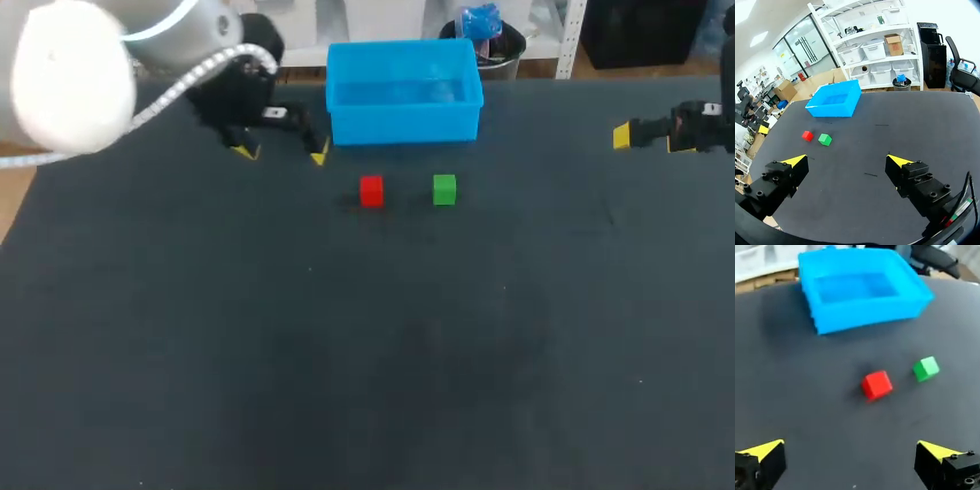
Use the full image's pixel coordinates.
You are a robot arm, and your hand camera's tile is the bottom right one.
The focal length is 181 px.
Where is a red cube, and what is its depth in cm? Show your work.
Position in the image: (876, 384)
Edges: (871, 373), (881, 397)
Size in pixels = sqrt((881 - 871)^2 + (397 - 373)^2) = 26 px
True size ≈ 3.6 cm
Distance = focal length * true size / size in pixels = 181 * 3.6 / 26 = 25.1 cm
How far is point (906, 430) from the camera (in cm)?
26.2
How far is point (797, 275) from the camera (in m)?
1.315
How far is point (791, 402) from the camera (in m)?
0.246
